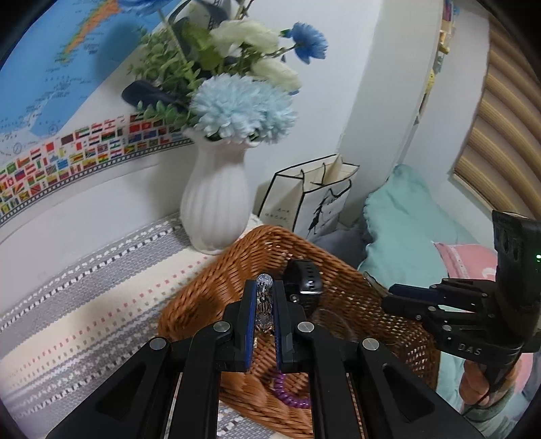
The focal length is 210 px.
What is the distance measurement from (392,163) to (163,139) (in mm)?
662

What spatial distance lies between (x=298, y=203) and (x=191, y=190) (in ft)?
0.79

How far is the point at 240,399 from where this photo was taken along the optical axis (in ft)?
0.37

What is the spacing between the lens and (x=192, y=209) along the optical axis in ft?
0.75

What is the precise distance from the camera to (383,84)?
46.0 centimetres

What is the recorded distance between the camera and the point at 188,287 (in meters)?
0.17

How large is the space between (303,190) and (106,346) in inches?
16.04

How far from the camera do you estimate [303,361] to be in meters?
0.07

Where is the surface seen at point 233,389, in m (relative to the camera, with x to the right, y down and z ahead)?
(-0.024, 0.117, 0.119)

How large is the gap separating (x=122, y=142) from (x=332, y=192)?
16.92 inches

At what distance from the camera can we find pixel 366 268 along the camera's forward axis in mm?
297

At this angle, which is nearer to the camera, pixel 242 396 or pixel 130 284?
pixel 242 396

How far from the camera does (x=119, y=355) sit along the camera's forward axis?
0.15 meters

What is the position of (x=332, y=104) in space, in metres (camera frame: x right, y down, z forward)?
(0.181, -0.345, 0.475)

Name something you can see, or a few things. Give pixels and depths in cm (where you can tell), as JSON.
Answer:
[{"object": "white vase", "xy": [216, 199], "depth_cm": 21.9}, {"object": "striped cloth", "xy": [85, 304]}, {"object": "crystal bracelet", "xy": [262, 297]}]

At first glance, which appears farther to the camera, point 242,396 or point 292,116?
point 292,116

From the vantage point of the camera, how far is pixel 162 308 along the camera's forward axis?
213mm

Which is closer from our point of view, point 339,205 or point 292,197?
point 292,197
